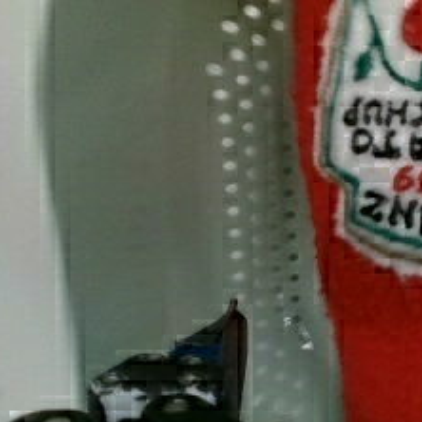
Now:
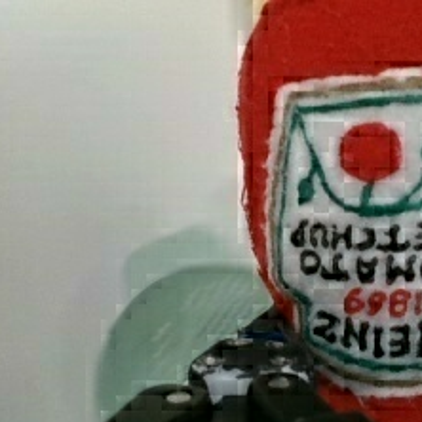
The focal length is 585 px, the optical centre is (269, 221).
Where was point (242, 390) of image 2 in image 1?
on the gripper
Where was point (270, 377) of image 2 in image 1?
on the gripper
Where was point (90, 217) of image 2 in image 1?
out of view
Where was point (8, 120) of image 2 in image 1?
out of view
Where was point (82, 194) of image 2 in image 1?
out of view
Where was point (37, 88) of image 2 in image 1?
out of view
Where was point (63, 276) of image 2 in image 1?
out of view
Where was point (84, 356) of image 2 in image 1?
out of view
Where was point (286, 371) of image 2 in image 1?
on the gripper
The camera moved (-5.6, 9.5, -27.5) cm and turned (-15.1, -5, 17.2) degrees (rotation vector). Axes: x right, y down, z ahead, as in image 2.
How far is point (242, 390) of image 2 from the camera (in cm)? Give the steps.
Same point in image 1: it moves with the camera, so can't triangulate
Depth: about 11.4 cm
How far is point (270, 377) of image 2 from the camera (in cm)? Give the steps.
Same point in image 1: it moves with the camera, so can't triangulate
Depth: about 11.3 cm
